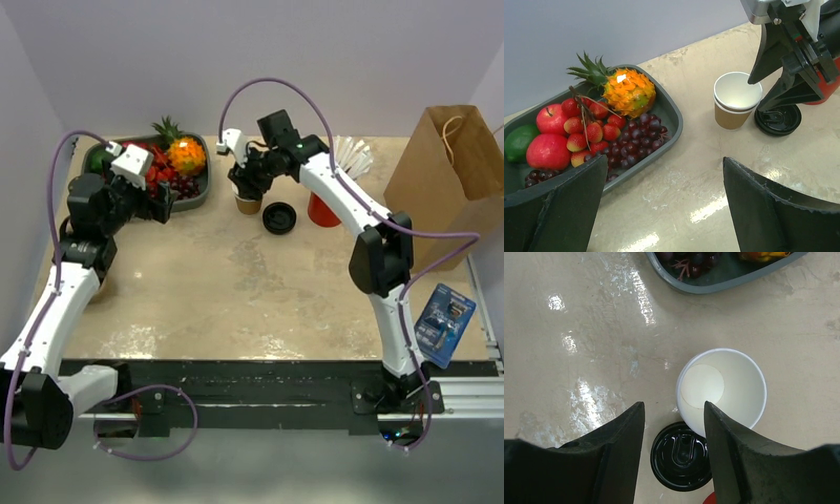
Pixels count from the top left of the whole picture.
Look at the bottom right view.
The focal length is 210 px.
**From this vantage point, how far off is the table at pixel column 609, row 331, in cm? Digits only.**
28.2

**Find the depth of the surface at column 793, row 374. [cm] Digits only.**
31.4

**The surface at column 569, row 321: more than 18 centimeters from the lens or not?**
yes

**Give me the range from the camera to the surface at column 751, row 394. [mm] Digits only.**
219

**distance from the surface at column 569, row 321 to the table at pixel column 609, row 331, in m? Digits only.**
0.054

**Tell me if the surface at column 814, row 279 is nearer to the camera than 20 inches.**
yes

